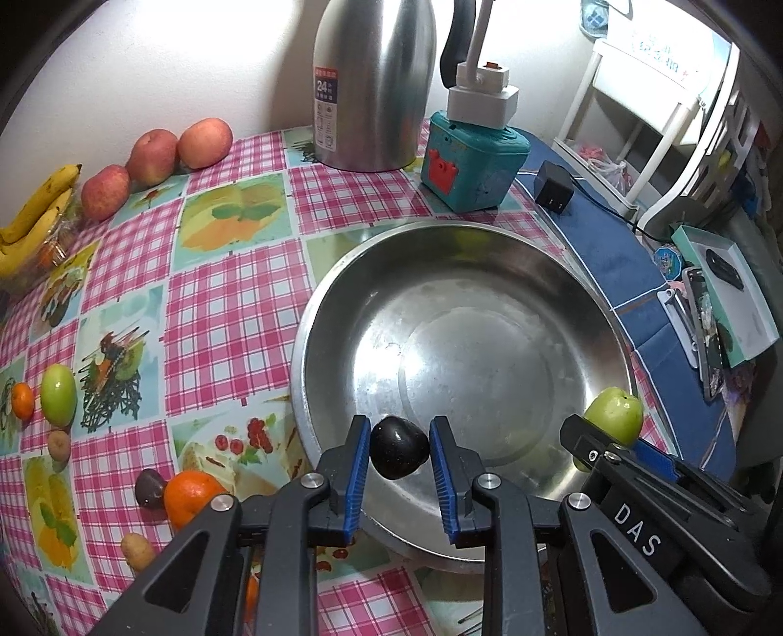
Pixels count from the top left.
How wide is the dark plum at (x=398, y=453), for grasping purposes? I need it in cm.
It measures about 2.3 centimetres.

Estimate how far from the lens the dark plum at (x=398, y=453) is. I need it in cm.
About 10.4 centimetres from the camera.

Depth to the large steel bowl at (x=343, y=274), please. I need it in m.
Roughly 0.180 metres.

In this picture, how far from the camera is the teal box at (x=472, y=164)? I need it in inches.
I'd estimate 8.5 inches.

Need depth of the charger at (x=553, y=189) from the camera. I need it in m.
0.278 metres from the camera.

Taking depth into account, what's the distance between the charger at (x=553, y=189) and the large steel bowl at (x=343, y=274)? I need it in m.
The distance is about 0.271 metres.

